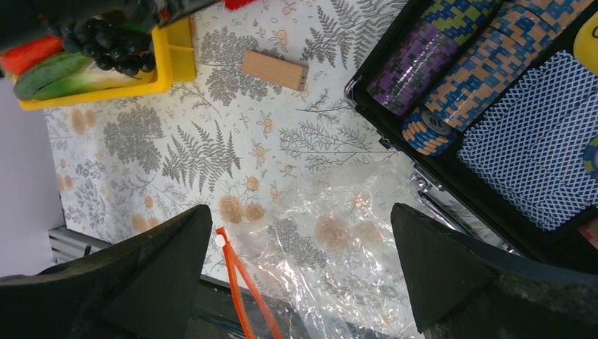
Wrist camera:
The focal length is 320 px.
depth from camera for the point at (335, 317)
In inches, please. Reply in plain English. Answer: The distance from the camera to the point at (335, 317) is 15.0 in.
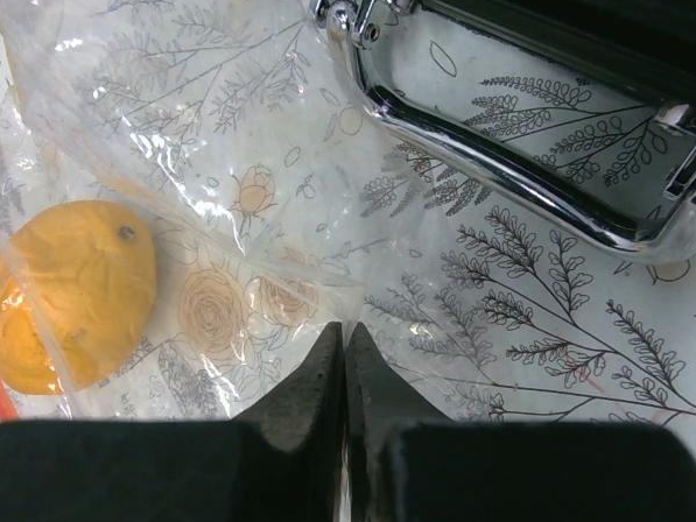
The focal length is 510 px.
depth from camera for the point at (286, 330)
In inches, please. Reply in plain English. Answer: The distance from the camera to the point at (286, 330) is 7.5 in.
